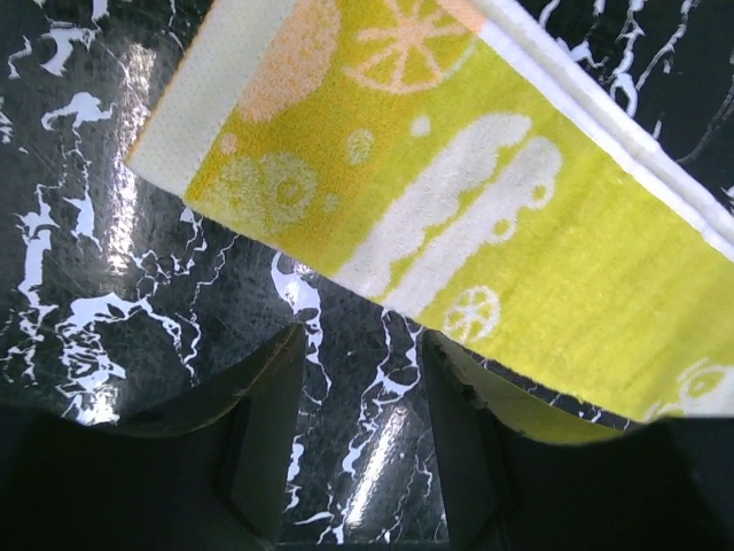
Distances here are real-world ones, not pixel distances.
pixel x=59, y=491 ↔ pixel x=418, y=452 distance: 25.2 centimeters
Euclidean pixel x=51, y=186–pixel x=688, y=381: 36.4 centimeters
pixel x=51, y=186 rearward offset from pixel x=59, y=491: 12.0 centimeters
